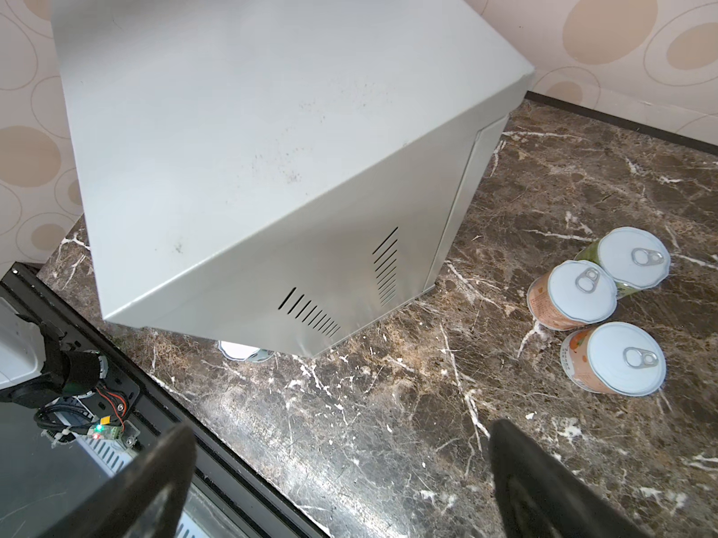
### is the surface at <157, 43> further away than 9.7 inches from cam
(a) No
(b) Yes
a

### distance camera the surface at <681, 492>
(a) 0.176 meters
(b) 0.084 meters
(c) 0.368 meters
c

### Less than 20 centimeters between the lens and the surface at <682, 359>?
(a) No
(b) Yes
a

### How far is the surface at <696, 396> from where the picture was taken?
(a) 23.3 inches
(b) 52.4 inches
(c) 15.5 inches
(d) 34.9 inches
c

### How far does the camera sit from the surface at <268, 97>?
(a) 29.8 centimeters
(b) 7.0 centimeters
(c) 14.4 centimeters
c

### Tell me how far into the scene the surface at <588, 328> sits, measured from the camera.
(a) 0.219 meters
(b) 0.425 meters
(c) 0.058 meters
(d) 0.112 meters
b

